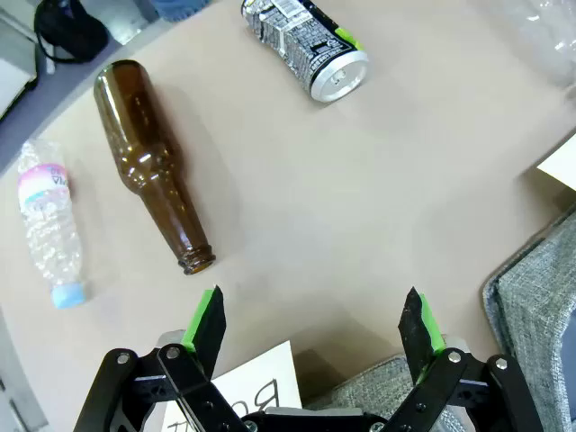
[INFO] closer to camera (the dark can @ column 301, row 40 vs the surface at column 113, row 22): the dark can @ column 301, row 40
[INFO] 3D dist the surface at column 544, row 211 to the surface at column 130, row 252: 36 cm
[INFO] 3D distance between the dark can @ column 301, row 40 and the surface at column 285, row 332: 22 cm
